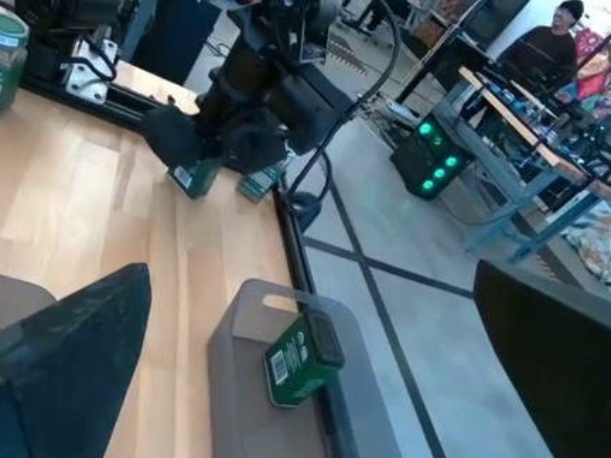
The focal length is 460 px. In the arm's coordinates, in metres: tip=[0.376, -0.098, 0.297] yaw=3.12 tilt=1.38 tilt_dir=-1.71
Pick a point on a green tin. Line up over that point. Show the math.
Green tin: at (301, 359)
Going straight down, the gripper lands: below the image
Offset right in the image ≈ 0.163 m
Offset up in the image ≈ 0.195 m
Image right, in the arm's axes = (cos(yaw), sin(yaw)) = (cos(3.12), sin(3.12)) = (-1.000, 0.022)
Image up, in the arm's axes = (-sin(yaw), cos(yaw)) = (-0.022, -1.000)
Move = offset right · image right + offset up · image up = 0.163 · (-1.000, 0.022) + 0.195 · (-0.022, -1.000) = (-0.167, -0.191) m
Goal = tip + move = (0.376, -0.098) + (-0.167, -0.191) = (0.209, -0.289) m
Distance to move = √((-0.167)² + (-0.191)²) = 0.254 m
Already lined up (within 0.02 m)? 0.254 ≥ 0.02, so no
